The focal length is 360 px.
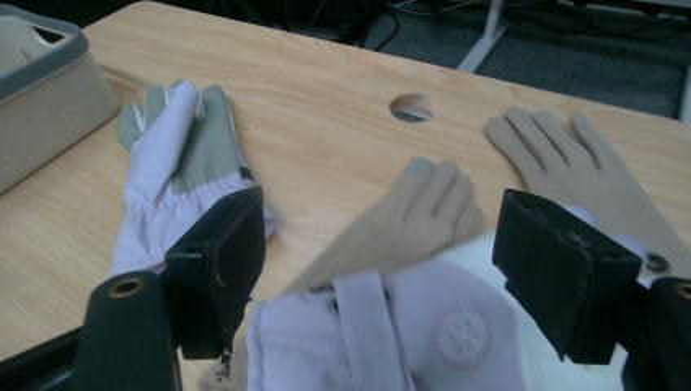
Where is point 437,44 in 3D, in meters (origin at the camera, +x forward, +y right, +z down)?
(1.616, 0.424, -0.688)

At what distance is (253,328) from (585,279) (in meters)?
0.18

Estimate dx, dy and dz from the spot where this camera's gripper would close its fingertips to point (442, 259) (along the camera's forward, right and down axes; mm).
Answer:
(99, 49, 32)

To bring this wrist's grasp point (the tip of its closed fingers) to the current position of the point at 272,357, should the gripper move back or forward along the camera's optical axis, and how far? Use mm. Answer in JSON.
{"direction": "forward", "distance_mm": 71}

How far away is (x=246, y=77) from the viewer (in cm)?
43.4

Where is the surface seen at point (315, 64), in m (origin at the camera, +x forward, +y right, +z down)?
(0.441, -0.037, -0.163)

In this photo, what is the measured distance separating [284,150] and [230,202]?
0.871 feet

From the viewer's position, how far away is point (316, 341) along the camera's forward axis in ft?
0.61

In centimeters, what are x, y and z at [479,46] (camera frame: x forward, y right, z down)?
(149.0, 57.1, -62.9)

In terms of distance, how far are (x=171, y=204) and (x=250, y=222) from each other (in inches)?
8.61

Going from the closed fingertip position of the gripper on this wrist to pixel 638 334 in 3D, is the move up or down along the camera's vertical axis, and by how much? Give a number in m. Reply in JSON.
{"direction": "down", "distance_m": 0.019}

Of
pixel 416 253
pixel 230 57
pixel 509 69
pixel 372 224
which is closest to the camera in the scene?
pixel 416 253

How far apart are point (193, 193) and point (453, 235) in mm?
204

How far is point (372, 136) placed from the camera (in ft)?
1.15

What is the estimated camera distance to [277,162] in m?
0.34

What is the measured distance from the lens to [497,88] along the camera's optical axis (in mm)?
386

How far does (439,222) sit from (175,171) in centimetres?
21.9

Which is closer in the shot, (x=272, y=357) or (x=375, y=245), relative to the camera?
(x=272, y=357)

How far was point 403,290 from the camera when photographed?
0.20m

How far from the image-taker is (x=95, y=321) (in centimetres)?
5.4

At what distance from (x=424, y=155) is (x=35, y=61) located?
1.179 ft

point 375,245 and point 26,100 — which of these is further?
point 26,100

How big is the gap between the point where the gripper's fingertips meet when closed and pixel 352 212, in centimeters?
18.1

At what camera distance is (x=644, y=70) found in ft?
4.54

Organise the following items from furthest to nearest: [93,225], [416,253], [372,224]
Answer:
[93,225]
[372,224]
[416,253]

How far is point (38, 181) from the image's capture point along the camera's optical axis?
13.51 inches
